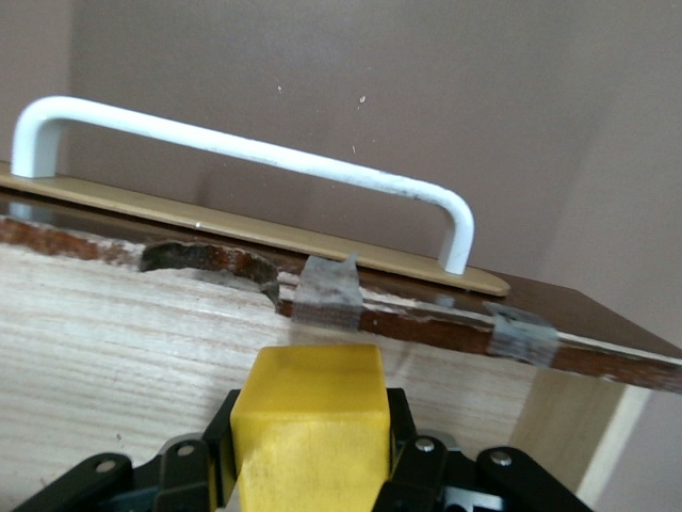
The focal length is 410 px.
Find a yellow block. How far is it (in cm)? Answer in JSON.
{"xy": [311, 418], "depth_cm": 12.9}
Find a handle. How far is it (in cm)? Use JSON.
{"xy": [41, 123], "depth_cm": 13.7}
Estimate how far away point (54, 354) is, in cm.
19.2
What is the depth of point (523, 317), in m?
0.131
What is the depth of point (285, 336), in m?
0.195
